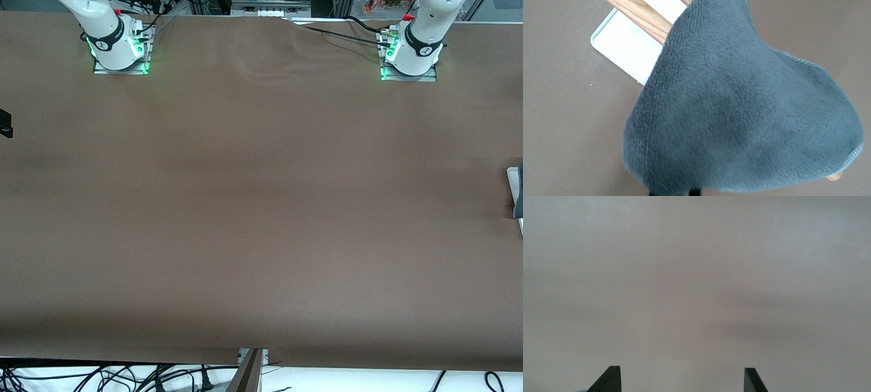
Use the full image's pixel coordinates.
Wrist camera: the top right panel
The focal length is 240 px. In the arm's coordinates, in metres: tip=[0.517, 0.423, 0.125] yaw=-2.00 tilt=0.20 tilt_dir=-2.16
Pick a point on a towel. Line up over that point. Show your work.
Towel: pixel (741, 109)
Where the gripper would land: (663, 140)
Error right in the image ~ 0.033 m
Error up in the image ~ 0.059 m
Image right, in the arm's axes = (cos(yaw), sin(yaw)) = (cos(-2.00), sin(-2.00)) = (-0.416, -0.909)
Image up, in the arm's axes = (-sin(yaw), cos(yaw)) = (0.909, -0.416)
Move = error right * image right + error up * image up = 0.033 * (-0.416, -0.909) + 0.059 * (0.909, -0.416) = (0.040, -0.055) m
New position = tip + move = (0.517, 0.423) + (0.040, -0.055) = (0.557, 0.368) m
Length of the move = sqrt(0.040**2 + (-0.055)**2) = 0.068 m
Already lined up (within 0.02 m)? 0.068 >= 0.02, so no
